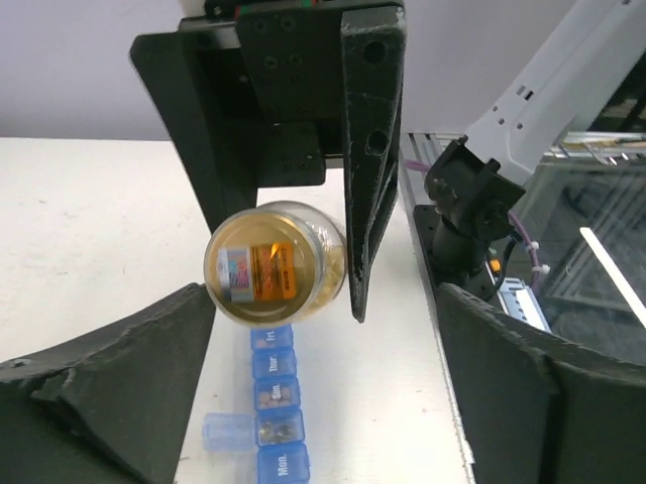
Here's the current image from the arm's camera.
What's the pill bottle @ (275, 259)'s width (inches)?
1.5
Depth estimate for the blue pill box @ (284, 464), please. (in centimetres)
29.7
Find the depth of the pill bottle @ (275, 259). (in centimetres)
12.9
